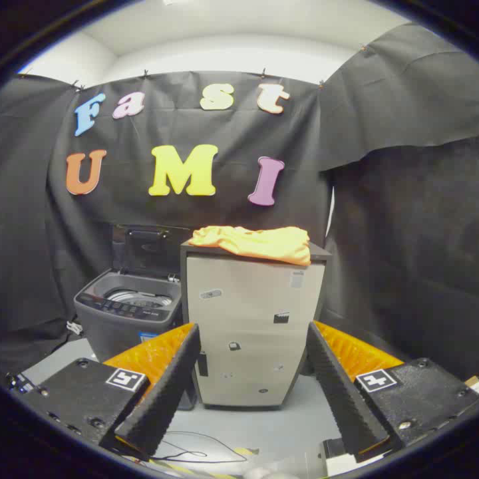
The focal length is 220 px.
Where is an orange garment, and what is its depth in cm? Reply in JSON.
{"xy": [255, 242], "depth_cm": 56.4}
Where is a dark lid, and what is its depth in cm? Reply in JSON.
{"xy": [148, 249], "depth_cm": 77.9}
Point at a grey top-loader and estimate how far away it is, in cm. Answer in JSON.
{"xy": [126, 319], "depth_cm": 51.1}
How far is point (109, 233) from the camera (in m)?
1.031
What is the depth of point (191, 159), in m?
1.017
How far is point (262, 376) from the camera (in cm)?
65.2
